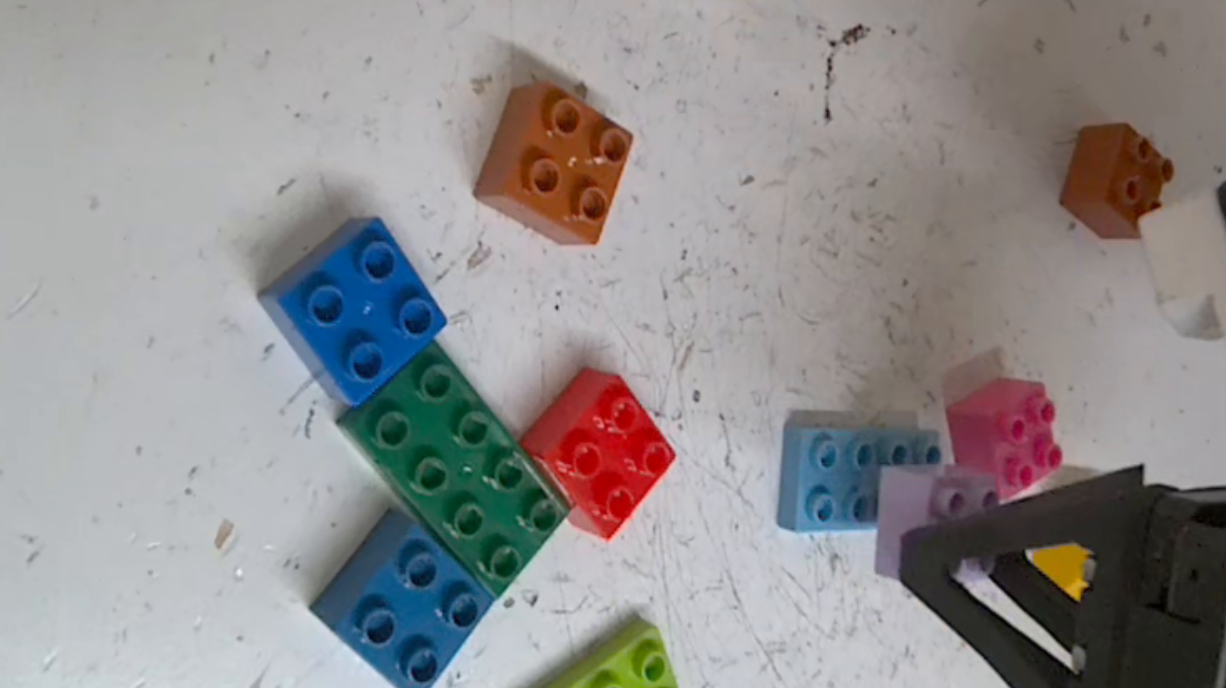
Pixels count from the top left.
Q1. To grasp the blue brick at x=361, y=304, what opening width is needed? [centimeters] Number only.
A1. 3.3

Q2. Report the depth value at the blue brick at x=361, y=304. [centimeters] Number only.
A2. 26.9

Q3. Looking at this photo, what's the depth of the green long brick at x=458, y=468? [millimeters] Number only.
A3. 293

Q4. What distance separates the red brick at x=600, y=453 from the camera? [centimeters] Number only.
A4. 30.6

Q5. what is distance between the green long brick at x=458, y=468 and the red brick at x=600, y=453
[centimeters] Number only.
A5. 4.0

